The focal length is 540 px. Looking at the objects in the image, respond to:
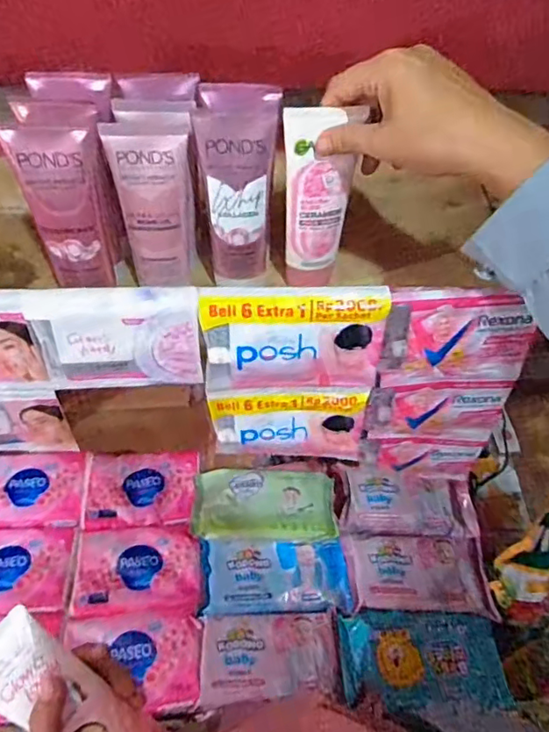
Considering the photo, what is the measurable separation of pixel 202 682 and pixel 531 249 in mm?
547

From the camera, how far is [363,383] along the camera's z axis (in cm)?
42.2

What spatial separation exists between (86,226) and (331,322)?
0.632 feet

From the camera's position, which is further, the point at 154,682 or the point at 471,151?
the point at 154,682

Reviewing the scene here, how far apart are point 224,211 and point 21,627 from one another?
328 millimetres

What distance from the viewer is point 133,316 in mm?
367

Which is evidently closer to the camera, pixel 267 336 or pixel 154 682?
pixel 267 336

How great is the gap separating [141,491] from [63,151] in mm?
511

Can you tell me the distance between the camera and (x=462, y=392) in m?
0.436

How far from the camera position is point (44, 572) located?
68.3 centimetres

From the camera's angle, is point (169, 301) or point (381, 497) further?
point (381, 497)

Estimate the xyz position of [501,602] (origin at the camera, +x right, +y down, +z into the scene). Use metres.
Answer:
(0.274, 0.285, 0.651)

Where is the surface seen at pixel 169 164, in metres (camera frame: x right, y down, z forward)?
(-0.075, -0.143, 0.383)

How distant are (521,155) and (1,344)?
0.354 metres

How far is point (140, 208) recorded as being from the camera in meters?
0.399

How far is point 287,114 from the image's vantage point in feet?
1.205

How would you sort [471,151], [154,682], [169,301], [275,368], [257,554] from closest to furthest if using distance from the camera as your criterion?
[471,151] → [169,301] → [275,368] → [154,682] → [257,554]

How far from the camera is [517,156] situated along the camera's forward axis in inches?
11.75

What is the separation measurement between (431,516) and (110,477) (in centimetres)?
44.3

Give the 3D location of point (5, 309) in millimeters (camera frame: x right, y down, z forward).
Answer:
(-179, -38, 359)

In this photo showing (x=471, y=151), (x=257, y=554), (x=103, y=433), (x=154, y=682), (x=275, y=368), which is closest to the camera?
(x=471, y=151)

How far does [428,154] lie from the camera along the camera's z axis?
32.4cm

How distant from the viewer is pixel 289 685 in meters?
0.585
